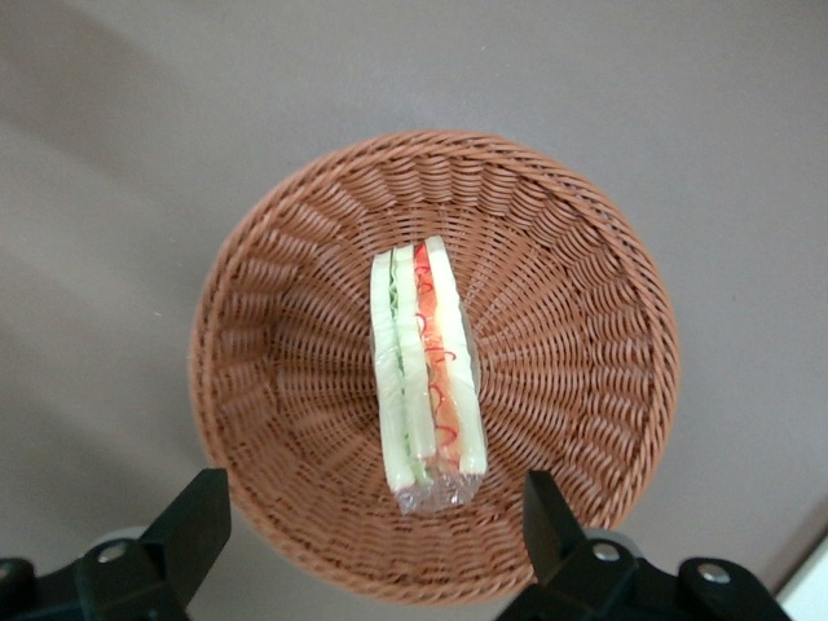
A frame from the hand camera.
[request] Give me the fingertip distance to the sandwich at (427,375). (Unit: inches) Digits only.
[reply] 3.6
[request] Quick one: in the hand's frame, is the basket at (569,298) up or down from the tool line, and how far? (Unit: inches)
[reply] up: 1.4
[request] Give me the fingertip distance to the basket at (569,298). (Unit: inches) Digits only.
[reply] 8.4
